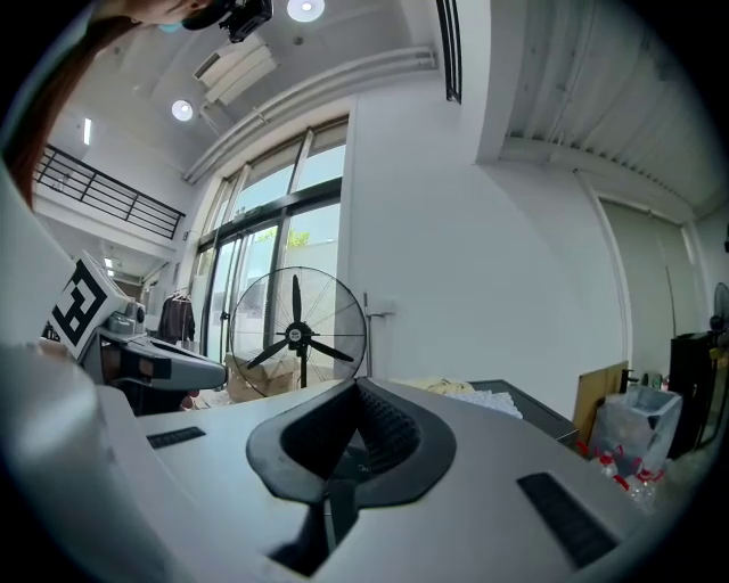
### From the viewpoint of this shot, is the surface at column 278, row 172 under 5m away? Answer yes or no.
yes

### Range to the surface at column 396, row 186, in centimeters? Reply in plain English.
The estimated depth of the surface at column 396, row 186 from the camera is 121.2cm.

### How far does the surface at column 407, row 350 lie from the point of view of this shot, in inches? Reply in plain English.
Along the camera's viewing axis, the surface at column 407, row 350 is 39.0in out.

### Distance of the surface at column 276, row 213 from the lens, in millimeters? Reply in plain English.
The surface at column 276, row 213 is at a depth of 2001mm.

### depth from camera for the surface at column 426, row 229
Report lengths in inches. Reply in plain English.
From the lens, the surface at column 426, row 229 is about 42.7in away.

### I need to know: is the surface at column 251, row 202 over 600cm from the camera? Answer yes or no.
no

